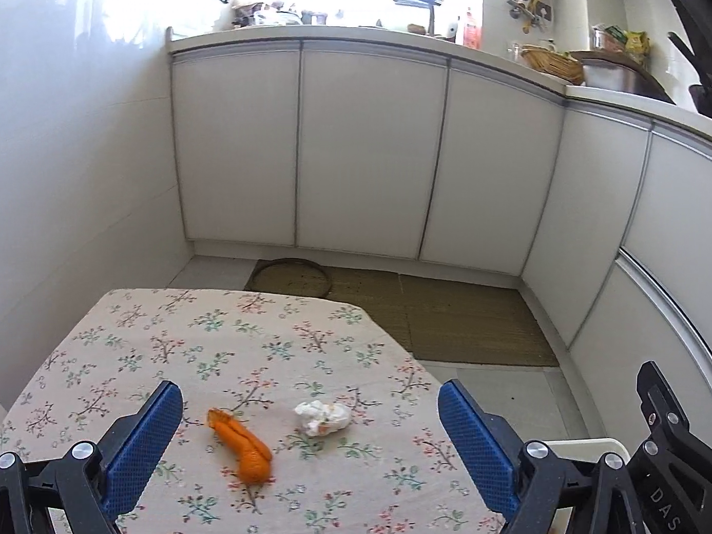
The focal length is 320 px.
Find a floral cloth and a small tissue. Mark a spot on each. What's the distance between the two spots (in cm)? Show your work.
Floral cloth: at (370, 526), depth ≈ 22.8 cm
Small tissue: at (322, 419), depth ≈ 30.0 cm
Gap in the image plane ≈ 9.4 cm
Depth gap = 30.0 - 22.8 = 7.2 cm
Total distance = √(gap in the image plane² + depth gap²) = √(9.4² + 7.2²) = 11.8 cm
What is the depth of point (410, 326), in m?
0.853
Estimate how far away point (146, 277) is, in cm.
84.3
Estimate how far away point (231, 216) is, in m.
0.983
